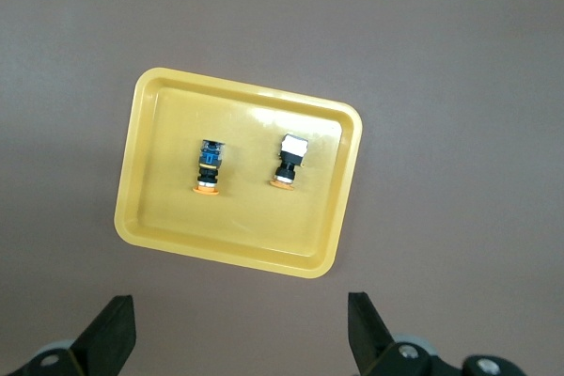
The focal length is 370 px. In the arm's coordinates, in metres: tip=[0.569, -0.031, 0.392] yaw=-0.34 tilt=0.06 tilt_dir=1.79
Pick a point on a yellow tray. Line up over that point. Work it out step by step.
Yellow tray: at (258, 225)
Spot straight below the gripper: (264, 189)
Gap right in the image ≈ -0.009 m
Gap up in the image ≈ -0.054 m
Image right, in the arm's axes = (cos(yaw), sin(yaw)) = (cos(-0.34), sin(-0.34)) = (0.943, -0.333)
Image up, in the arm's axes = (-sin(yaw), cos(yaw)) = (0.333, 0.943)
Move = gap right × image right + gap up × image up = -0.009 × (0.943, -0.333) + (-0.054) × (0.333, 0.943) = (-0.026, -0.048) m
Target = tip + move = (0.569, -0.031) + (-0.026, -0.048) = (0.543, -0.079) m
Distance to move = √((-0.026)² + (-0.048)²) = 0.055 m
Lined up before moving (within 0.02 m)? 0.055 ≥ 0.02, so no
